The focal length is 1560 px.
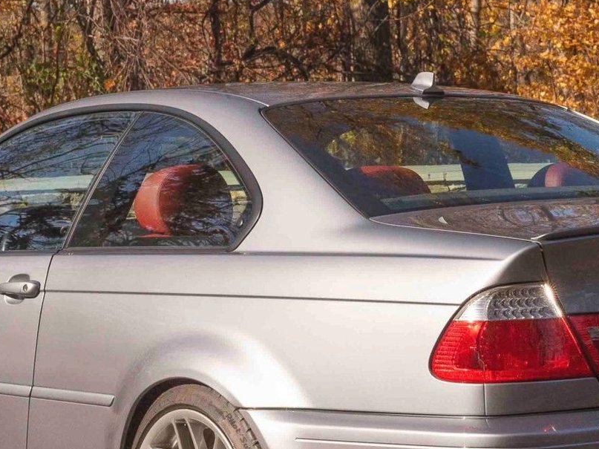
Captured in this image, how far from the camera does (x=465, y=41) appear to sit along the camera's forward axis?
53.7 ft

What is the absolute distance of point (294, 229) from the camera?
13.7ft

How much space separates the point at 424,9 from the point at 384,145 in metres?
11.7

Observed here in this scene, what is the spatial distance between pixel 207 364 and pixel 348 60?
36.7 ft

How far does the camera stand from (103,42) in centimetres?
1495

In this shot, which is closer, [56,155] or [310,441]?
[310,441]

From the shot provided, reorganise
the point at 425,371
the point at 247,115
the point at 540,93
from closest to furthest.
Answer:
the point at 425,371 → the point at 247,115 → the point at 540,93

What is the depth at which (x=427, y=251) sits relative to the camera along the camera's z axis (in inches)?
149

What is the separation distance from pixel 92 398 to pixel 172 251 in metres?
0.49

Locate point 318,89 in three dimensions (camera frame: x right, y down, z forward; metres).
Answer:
(0.06, -0.44, 5.04)

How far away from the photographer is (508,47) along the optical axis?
1838 cm

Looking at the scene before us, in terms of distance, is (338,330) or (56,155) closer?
(338,330)

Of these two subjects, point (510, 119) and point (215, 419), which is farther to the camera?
point (510, 119)

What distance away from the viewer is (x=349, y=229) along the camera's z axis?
4.03m

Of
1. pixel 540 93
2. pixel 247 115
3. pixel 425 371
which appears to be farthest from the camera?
pixel 540 93

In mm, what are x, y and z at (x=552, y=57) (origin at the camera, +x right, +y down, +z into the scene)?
(2916, -1924, 17867)

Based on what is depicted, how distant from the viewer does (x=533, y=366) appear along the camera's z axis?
360 centimetres

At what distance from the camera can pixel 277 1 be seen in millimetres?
15358

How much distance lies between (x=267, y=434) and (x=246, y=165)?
0.86 meters

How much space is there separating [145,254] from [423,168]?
2.77 feet

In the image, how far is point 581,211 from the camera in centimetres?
402

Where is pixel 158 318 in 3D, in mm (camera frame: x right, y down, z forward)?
(-390, 259, 4349)

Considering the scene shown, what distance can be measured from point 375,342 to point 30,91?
12.7 meters
